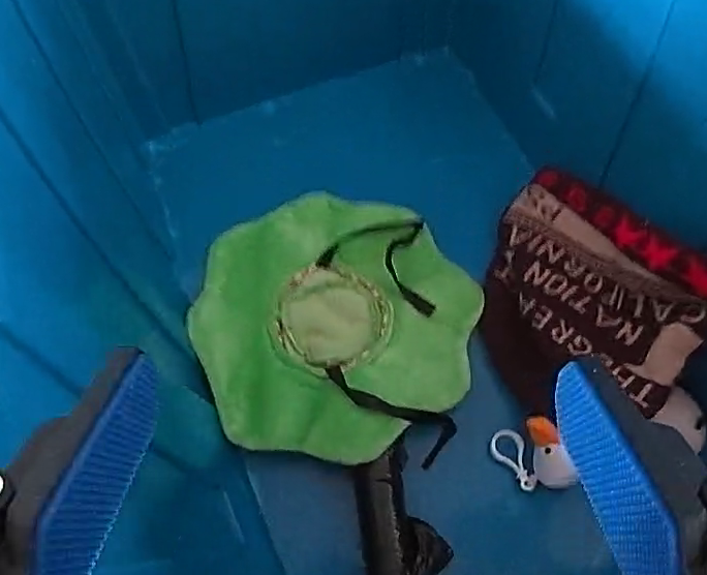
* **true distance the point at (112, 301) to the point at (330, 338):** 184 millimetres
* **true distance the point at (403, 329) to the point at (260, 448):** 127 millimetres
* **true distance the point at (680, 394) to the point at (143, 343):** 332 millimetres
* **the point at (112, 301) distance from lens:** 286 millimetres
